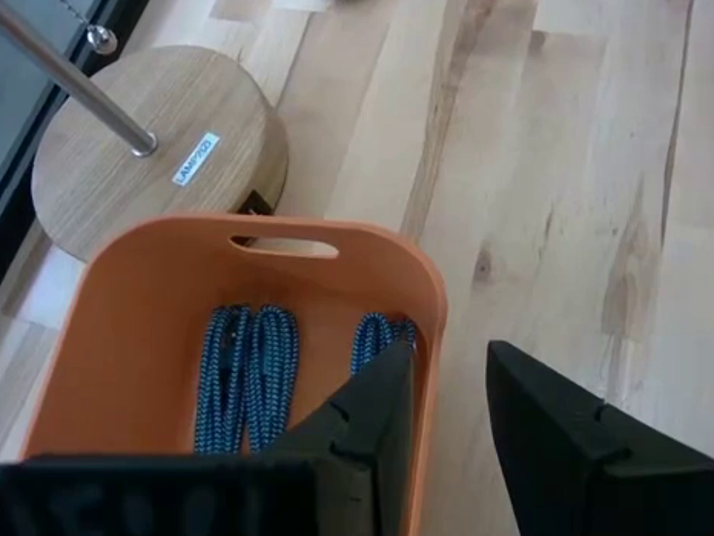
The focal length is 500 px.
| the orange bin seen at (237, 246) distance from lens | 222 millimeters |
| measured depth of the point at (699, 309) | 219 millimeters |
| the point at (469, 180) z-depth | 269 millimeters |
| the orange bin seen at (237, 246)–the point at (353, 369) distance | 80 millimeters |
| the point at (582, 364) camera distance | 224 millimeters |
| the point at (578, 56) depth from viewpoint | 278 millimeters |
